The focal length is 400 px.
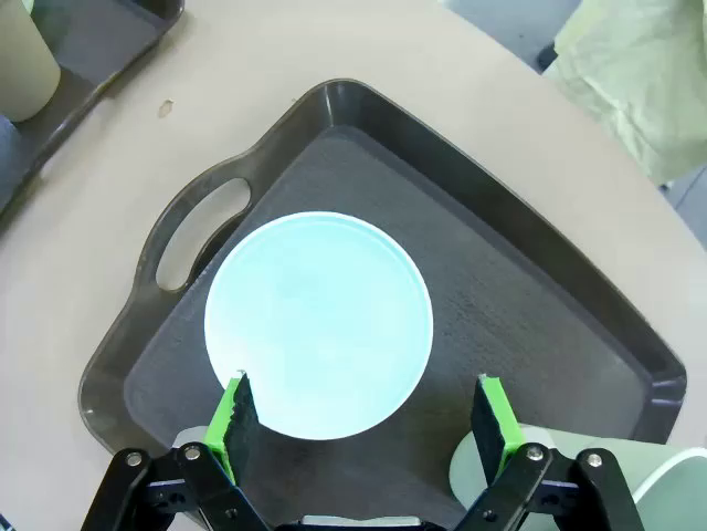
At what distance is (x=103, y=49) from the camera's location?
255mm

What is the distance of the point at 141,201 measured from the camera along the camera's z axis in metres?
0.244

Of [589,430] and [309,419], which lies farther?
[589,430]

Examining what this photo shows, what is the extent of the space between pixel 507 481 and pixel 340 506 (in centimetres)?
18.1

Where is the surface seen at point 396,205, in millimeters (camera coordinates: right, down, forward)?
(25, -46, 262)

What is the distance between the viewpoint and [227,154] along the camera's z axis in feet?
0.840

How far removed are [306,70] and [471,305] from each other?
8.21 inches

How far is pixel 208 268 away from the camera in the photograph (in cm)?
24.0

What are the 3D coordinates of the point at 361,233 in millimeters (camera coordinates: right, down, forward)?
(2, -20, 197)

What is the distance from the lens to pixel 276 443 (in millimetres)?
229

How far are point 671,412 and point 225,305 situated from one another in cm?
35.3

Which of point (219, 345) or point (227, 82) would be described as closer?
point (219, 345)

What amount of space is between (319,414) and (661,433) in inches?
11.36

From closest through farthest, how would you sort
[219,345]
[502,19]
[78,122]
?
[219,345]
[78,122]
[502,19]

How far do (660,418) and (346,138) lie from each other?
0.343 metres

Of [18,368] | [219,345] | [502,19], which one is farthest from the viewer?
[502,19]

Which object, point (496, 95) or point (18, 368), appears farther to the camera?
point (496, 95)

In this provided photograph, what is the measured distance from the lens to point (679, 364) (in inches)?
9.99

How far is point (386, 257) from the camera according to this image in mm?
198

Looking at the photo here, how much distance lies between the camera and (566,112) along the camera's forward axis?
0.301 m

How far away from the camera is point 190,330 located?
9.17 inches

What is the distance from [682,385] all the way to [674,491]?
190 millimetres

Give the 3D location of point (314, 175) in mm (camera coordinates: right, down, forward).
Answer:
(-29, -65, 258)
